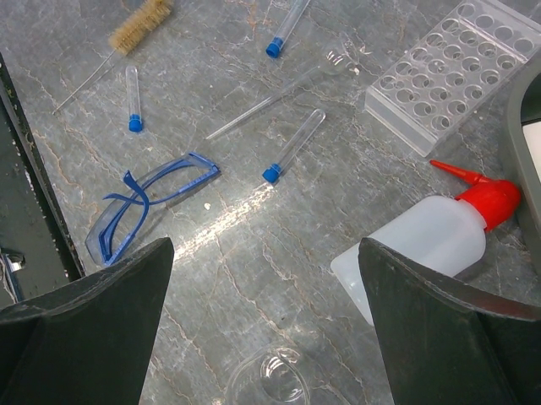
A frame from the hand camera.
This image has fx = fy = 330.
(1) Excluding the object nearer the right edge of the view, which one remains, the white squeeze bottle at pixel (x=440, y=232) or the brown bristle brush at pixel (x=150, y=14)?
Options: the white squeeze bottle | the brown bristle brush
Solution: the brown bristle brush
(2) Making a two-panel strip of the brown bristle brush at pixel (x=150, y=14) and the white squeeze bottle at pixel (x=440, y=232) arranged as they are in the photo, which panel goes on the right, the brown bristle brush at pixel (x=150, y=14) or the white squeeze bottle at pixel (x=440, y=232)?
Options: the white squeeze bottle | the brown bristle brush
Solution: the white squeeze bottle
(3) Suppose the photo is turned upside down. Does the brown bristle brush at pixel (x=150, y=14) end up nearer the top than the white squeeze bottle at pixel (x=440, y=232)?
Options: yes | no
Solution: no
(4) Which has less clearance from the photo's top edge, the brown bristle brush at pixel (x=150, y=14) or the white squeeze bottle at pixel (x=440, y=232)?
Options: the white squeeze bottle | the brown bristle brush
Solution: the brown bristle brush
